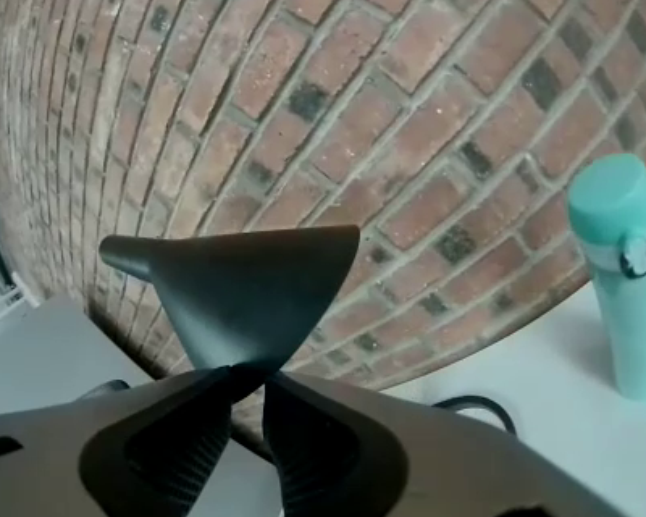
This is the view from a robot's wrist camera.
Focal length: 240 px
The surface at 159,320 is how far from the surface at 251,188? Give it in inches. 17.8
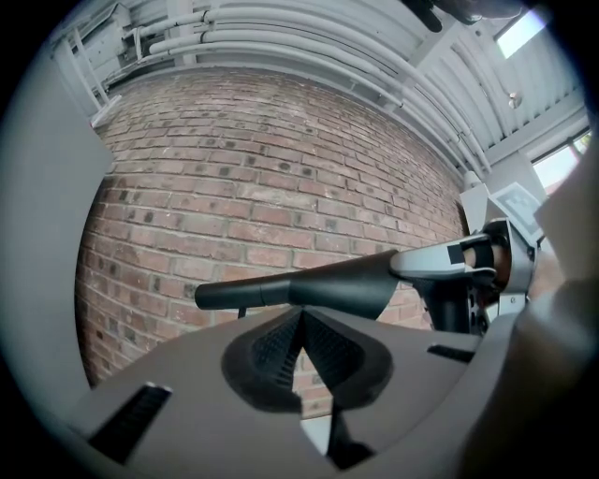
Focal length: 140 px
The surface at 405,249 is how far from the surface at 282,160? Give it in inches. 23.3
